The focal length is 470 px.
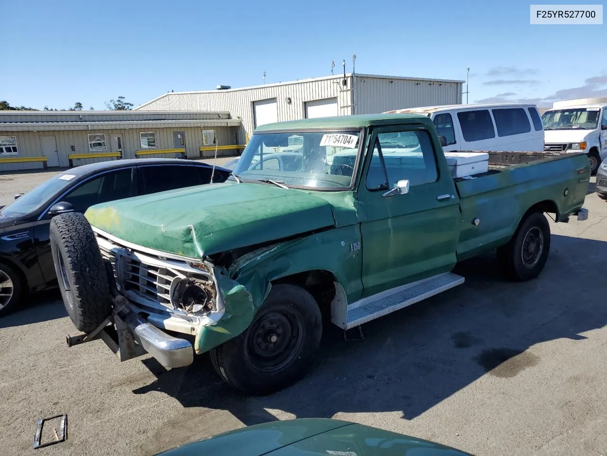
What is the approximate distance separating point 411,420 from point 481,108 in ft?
27.1

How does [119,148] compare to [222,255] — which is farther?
[119,148]

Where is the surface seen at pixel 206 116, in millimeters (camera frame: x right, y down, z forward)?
(-7239, -8296, 34656)

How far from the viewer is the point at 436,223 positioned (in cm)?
447

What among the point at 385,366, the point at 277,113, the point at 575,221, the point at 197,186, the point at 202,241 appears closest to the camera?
the point at 202,241

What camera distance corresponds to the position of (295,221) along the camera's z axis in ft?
11.4

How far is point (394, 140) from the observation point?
4348 millimetres

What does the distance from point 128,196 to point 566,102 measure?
57.0ft

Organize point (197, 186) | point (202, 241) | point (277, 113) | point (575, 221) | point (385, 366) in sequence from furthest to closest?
point (277, 113) → point (575, 221) → point (197, 186) → point (385, 366) → point (202, 241)

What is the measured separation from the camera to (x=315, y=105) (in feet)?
88.8

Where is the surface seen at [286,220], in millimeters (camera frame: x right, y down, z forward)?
(-124, -54, 3438)

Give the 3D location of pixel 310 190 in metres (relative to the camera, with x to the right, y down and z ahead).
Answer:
(0.06, -0.33, 4.06)

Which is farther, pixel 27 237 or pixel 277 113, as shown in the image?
pixel 277 113

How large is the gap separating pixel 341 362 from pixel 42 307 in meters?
3.78

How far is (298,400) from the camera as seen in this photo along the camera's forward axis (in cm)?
352

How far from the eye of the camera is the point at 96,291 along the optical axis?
3332mm

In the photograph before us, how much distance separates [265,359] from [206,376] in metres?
0.69

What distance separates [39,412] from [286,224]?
2335 millimetres

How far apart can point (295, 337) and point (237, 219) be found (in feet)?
3.52

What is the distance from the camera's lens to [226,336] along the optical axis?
2994 millimetres

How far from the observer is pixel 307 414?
335 cm

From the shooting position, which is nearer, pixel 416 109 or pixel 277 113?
pixel 416 109

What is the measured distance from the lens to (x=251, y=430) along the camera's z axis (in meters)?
2.01
